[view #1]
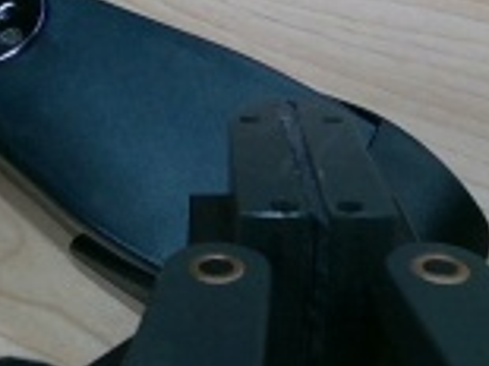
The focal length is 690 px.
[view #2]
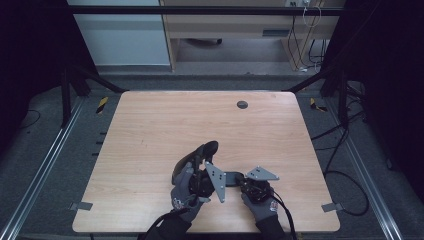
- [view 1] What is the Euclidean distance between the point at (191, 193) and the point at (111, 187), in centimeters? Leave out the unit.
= 1.6
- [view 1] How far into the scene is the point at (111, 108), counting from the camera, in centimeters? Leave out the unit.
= 13.1
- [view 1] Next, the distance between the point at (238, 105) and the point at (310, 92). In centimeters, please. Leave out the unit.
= 1.3
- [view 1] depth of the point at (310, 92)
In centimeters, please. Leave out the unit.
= 11.9
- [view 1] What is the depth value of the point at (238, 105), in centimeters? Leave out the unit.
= 11.4
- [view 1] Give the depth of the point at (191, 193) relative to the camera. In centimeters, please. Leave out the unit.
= 10.0
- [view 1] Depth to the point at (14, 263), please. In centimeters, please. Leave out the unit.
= 13.0
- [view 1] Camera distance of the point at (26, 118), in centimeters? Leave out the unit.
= 13.1
